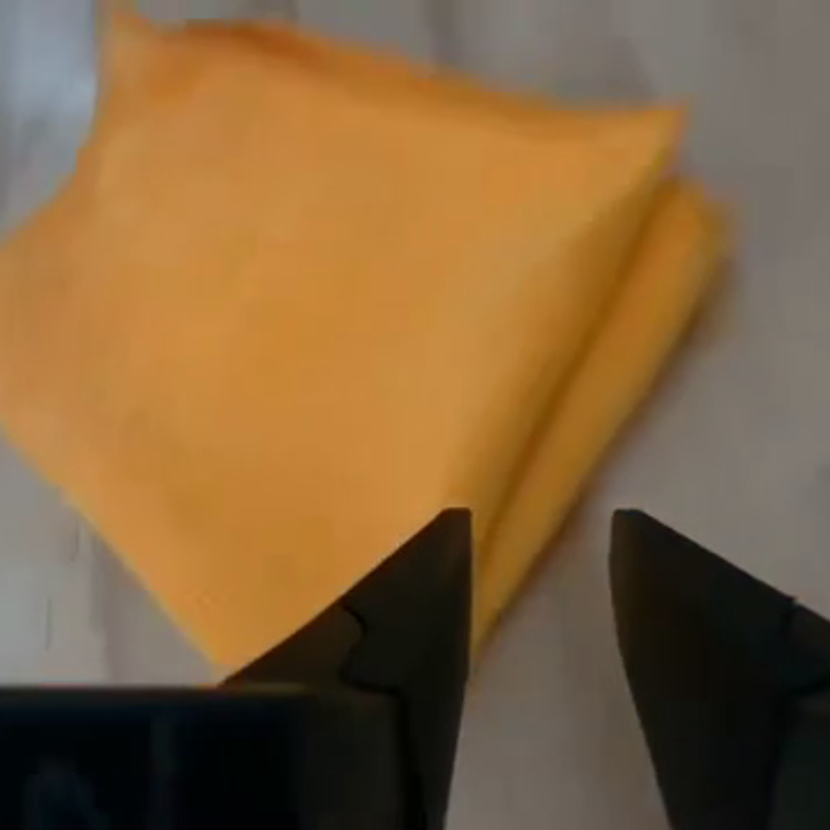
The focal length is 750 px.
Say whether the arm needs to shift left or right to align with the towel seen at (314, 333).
left
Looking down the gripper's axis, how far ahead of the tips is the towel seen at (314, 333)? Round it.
0.08 metres
